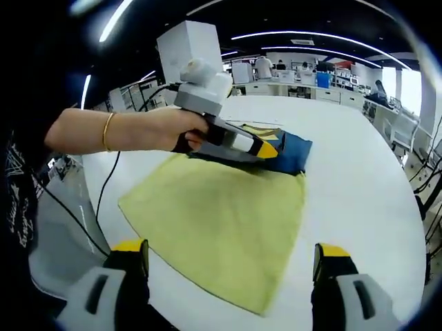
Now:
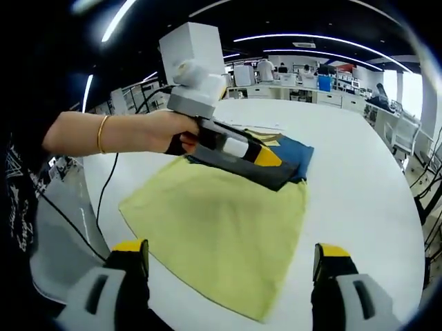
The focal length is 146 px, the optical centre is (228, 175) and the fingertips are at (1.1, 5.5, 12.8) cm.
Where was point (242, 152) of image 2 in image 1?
[247, 146]
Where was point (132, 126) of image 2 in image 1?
[139, 123]
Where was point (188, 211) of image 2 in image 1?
[189, 205]
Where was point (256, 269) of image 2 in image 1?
[256, 261]
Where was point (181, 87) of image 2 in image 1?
[188, 84]
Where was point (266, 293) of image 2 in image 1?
[266, 286]
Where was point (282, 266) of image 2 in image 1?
[283, 258]
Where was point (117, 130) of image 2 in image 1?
[123, 127]
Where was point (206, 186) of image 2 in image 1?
[206, 180]
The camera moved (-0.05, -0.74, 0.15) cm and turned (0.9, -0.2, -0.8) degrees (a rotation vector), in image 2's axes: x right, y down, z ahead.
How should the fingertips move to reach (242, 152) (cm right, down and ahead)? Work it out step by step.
Match in image 1: (247, 146)
Lens distortion: small
Corrected for the turn = (247, 146) rotated by (-0.9, 0.2, 0.8) degrees = (248, 149)
Shift in x = 248 − 242 = 6 px, too small to triangulate
Depth ≈ 19.4 cm
Right of the camera = (x − centre x) × depth ÷ focal length = (242 − 228) × 19.4 ÷ 146 = 1.9 cm
Down from the camera = (y − centre y) × depth ÷ focal length = (152 − 175) × 19.4 ÷ 146 = -3.1 cm
From the fingertips = (right, down, depth) − fingertips = (1.9, -3.1, 19.4) − (1.1, 5.5, 12.8) = (0.8, -8.6, 6.6) cm
If I closed now, would that point be between the fingertips? no
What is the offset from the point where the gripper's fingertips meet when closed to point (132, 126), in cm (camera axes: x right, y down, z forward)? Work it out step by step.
Match in image 1: (139, 123)
Lens distortion: too large to triangulate
Depth ≈ 14.6 cm
Right of the camera ≈ -12.1 cm
Down from the camera ≈ -6.2 cm
From the fingertips = (right, down, depth) − fingertips = (-12.1, -6.2, 14.6) − (1.1, 5.5, 12.8) = (-13.2, -11.7, 1.8) cm
If I closed now, would that point be between the fingertips? no
